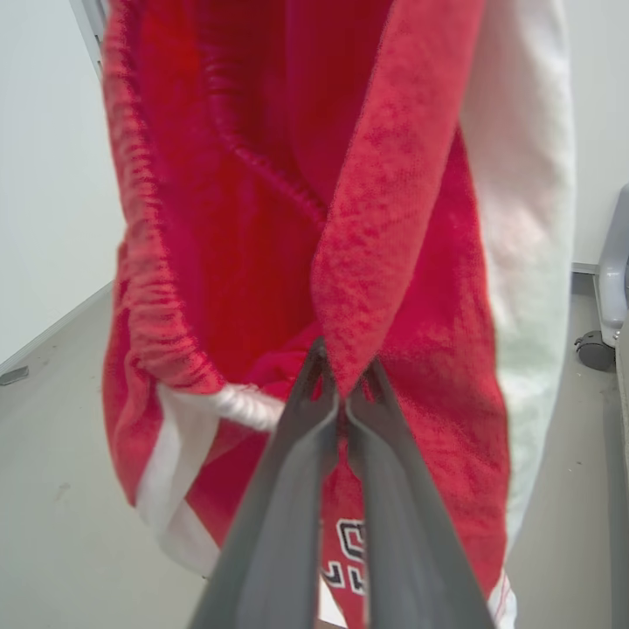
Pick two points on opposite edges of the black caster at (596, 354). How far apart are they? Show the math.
Real size: about 6.5 cm
Edge pixels: (582, 336), (609, 370)
Size in pixels = sqrt((609 - 582)^2 + (370 - 336)^2) = 43 px
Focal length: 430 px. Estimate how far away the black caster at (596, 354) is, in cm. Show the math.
Distance = focal length * real size / size in pixels = 430 * 6.5 / 43 = 65.0 cm
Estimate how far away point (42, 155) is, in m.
0.73
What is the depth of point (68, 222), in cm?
79.7
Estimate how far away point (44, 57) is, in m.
0.70
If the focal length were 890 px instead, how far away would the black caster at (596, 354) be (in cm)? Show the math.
Distance = focal length * real size / size in pixels = 890 * 6.5 / 43 = 134.5 cm
